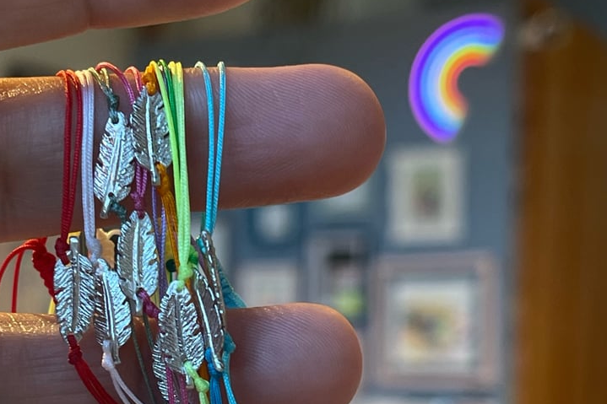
### Depth of the point at 318,398 from the viewer, in cm? No need to be exact. Write numbers in words.
Nineteen centimetres

### I need to know: is the silver feather charm near 210,299 over 9 centimetres from the camera? Answer yes or no.
Yes

### What's the straight distance from the point at 101,168 over to the point at 138,309, in cm? No need to be exact. Write numbers in words.
Two centimetres

### What's the distance to the point at 138,309 from the camera position, in cm? No need to be exact. Write numbers in words.
Nineteen centimetres

### Find the depth of the point at 101,168. I need it in cm. No need to be exact. Write numbers in words.
Nineteen centimetres

